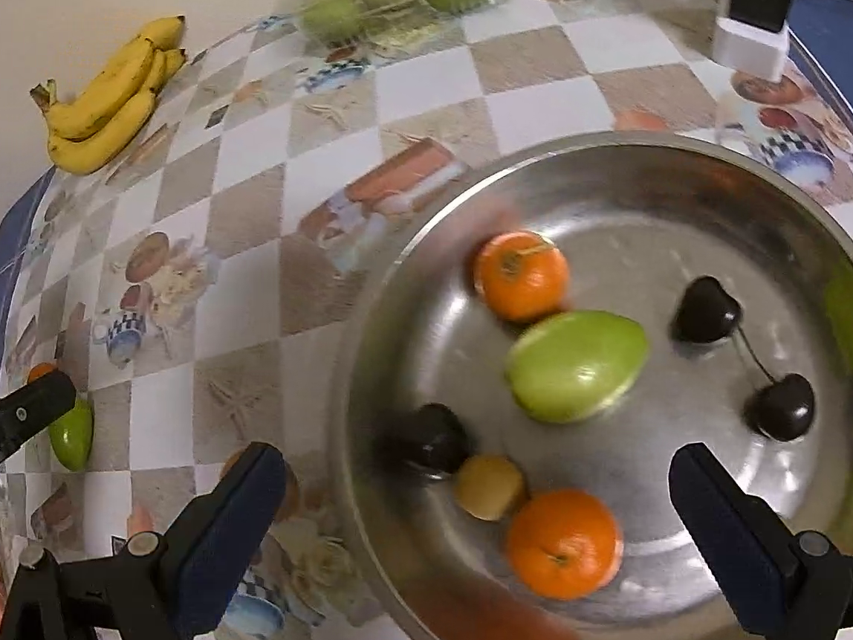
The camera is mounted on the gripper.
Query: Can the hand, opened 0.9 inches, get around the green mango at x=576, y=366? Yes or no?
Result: No
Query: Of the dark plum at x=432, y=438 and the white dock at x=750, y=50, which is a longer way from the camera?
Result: My answer is the white dock.
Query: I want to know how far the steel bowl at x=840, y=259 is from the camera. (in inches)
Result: I'd estimate 5.8 inches.
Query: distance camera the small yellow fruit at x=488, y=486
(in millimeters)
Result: Estimated at 158 millimeters.
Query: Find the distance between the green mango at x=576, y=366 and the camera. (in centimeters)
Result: I'd say 15.4 centimeters.
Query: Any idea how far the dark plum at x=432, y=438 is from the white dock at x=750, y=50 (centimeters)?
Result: About 28.3 centimeters apart.
